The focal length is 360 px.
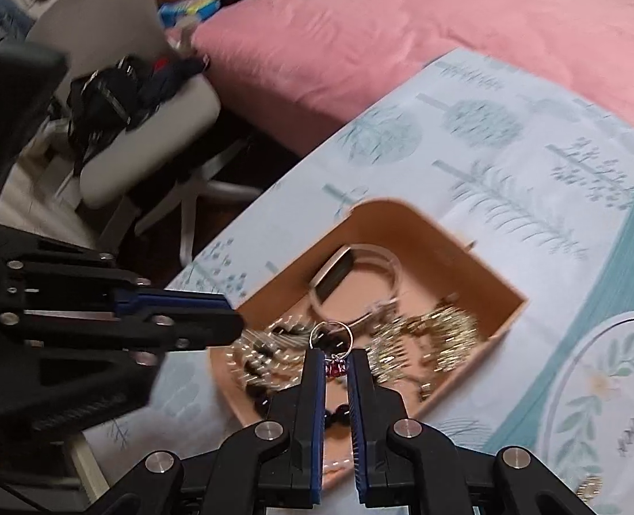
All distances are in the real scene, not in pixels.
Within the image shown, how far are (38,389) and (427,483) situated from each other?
96mm

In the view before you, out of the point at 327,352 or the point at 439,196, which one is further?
the point at 439,196

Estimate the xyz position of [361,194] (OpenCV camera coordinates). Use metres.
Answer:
(0.040, -0.058, 0.317)

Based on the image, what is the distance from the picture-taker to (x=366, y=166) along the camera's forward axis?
33.3 cm

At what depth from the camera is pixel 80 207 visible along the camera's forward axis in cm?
113.0

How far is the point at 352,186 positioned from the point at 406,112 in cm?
12.3

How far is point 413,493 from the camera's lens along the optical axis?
0.205 ft

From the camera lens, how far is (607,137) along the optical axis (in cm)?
28.1

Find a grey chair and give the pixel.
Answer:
(98,10)

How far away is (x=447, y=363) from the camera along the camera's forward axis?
186 millimetres

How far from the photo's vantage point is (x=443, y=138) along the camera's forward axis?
1.082 ft

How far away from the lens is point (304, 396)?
9.4 centimetres

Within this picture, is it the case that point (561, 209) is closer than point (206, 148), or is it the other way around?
point (561, 209)

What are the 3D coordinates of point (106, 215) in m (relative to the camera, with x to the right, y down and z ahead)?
(-0.864, -0.181, 1.259)

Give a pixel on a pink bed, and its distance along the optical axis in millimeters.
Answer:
[491,24], 678 millimeters

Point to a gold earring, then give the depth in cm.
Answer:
(587, 483), 14.8 cm

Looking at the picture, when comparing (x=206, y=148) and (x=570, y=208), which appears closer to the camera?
(x=570, y=208)

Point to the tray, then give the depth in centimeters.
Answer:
[491, 283], 20.4 centimeters

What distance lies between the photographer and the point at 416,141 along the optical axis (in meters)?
0.335

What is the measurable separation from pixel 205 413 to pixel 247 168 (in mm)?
1169

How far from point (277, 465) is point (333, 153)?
32.2 centimetres
